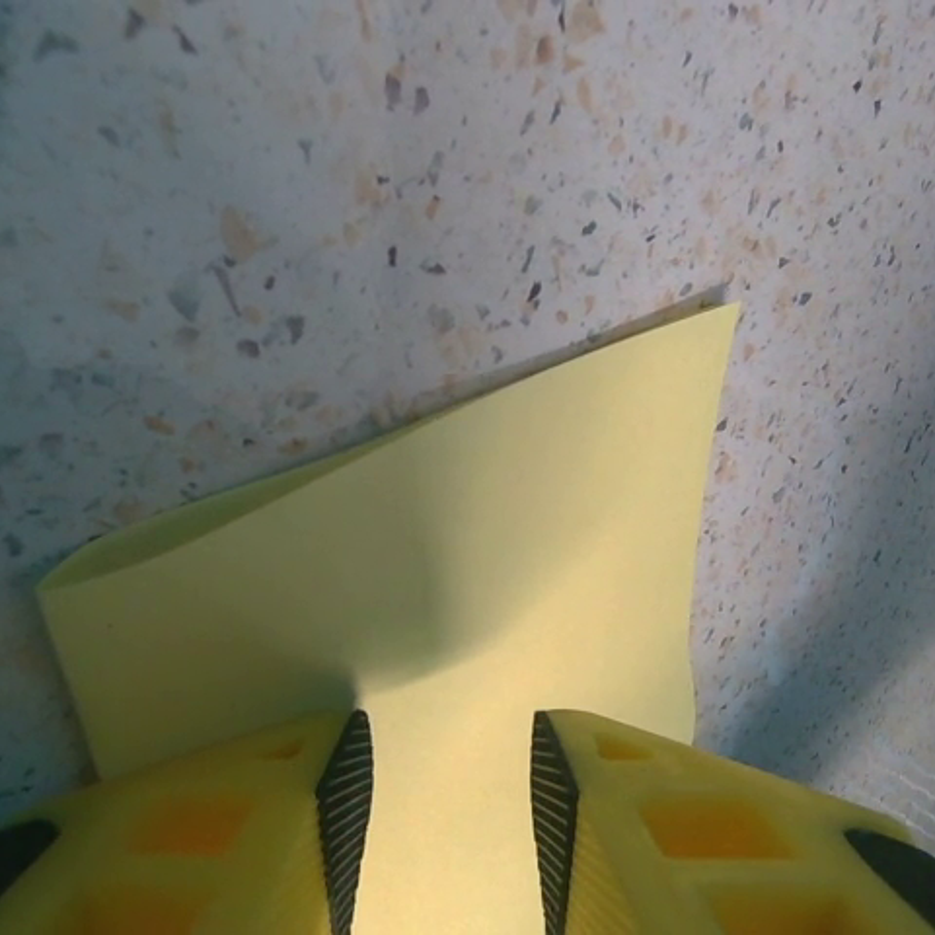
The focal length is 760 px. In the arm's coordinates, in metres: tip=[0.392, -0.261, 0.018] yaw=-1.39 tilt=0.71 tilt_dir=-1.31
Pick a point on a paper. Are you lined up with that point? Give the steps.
Paper: at (478, 569)
Spot straight below the gripper: (411, 714)
Gap right in the picture ~ 0.010 m
Gap up in the picture ~ 0.018 m
Picture right, in the arm's axes = (cos(yaw), sin(yaw)) = (cos(-1.39), sin(-1.39)) = (0.180, -0.984)
Picture up, in the arm's axes = (-sin(yaw), cos(yaw)) = (0.984, 0.180)
Move = gap right * picture right + gap up * picture up = 0.010 * (0.180, -0.984) + 0.018 * (0.984, 0.180) = (0.020, -0.007) m
New position = tip + move = (0.392, -0.261) + (0.020, -0.007) = (0.412, -0.268) m
Length of the move = sqrt(0.020**2 + (-0.007)**2) = 0.021 m
Lined up (within 0.02 m)? 0.021 >= 0.02, so no
